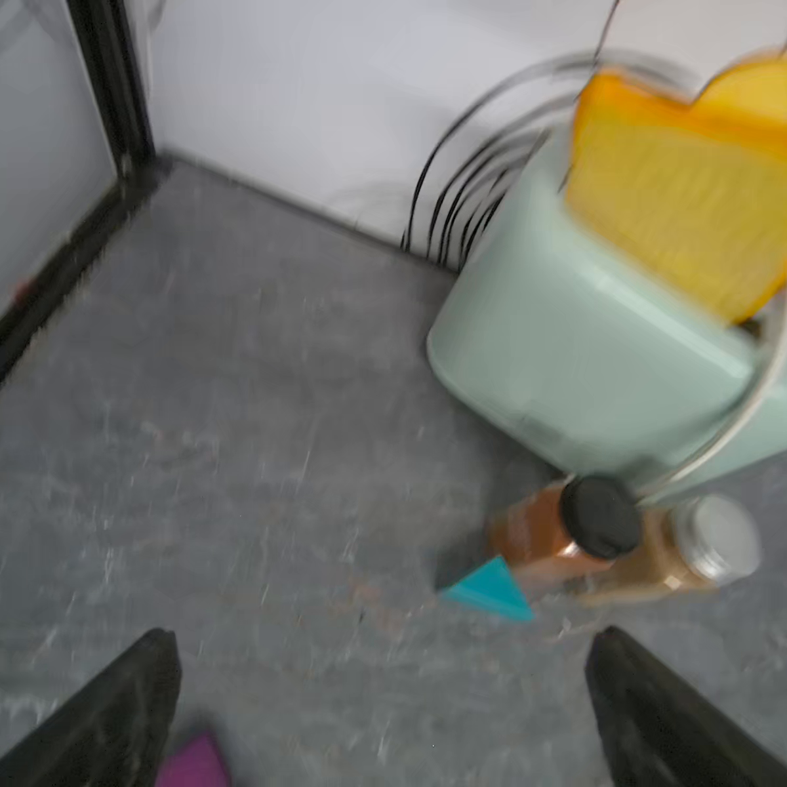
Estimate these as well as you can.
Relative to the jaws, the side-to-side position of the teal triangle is 6.8cm to the right.
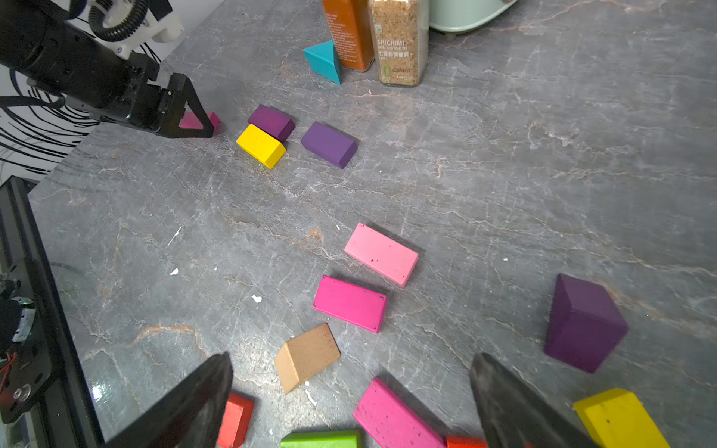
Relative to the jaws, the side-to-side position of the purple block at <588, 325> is 15.0cm to the right.
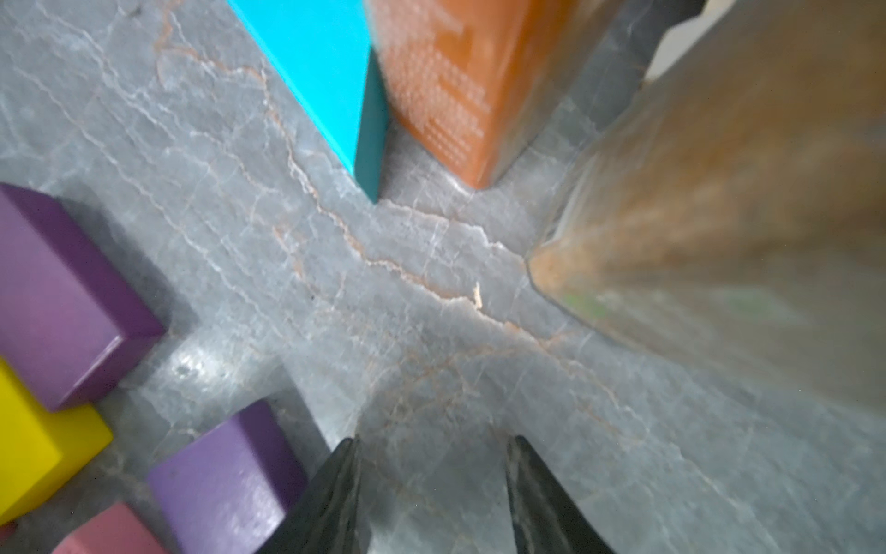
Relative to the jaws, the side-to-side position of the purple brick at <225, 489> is 5.6cm to the left.
